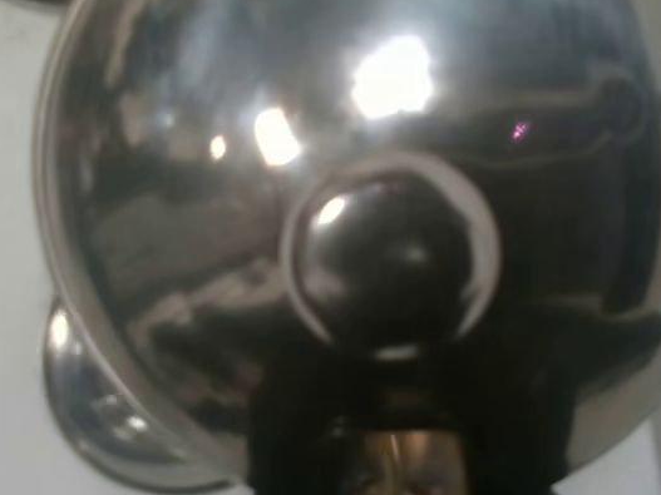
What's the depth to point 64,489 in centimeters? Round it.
25 centimetres
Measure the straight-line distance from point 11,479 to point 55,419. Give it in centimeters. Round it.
2 centimetres
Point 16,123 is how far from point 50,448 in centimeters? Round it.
10 centimetres
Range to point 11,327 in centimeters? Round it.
24 centimetres
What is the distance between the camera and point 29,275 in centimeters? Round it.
24 centimetres
